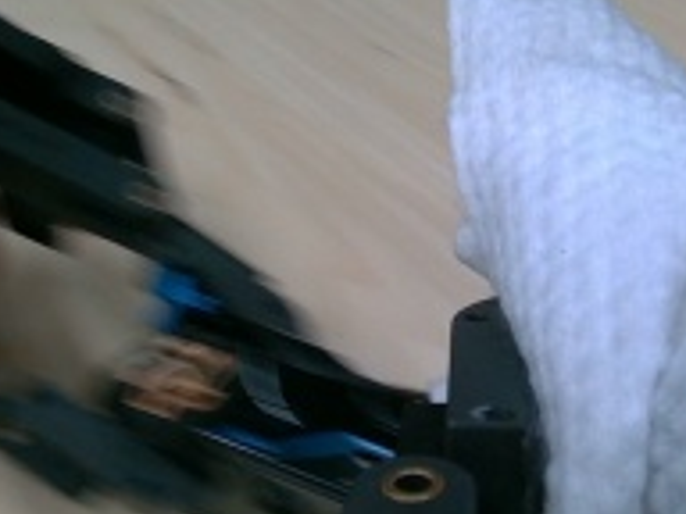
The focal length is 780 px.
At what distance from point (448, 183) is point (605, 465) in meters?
0.201

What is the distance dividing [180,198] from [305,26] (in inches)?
4.78

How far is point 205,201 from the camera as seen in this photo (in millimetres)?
281

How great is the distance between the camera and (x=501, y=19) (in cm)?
10.2

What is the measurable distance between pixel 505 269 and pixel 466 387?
1.4cm

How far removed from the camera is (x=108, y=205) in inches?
6.77

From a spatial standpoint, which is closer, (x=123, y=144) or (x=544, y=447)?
(x=544, y=447)

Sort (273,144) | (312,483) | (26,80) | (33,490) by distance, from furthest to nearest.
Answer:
(273,144) > (33,490) > (26,80) > (312,483)

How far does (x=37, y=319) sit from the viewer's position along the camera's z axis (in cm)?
25.1

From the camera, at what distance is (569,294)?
0.259 ft

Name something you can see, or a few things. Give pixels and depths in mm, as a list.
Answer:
- folded white wipe (609, 344): 75 mm

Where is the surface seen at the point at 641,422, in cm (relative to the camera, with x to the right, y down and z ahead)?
(2.9, 1.6, 7.2)

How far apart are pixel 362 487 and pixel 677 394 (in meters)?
0.033

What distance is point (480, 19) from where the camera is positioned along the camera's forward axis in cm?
10.4

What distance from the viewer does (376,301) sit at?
0.761 ft

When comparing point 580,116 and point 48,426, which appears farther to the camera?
point 48,426

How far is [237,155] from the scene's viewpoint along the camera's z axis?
0.298 metres

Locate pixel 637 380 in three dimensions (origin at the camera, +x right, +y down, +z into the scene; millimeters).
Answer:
(29, 12, 73)
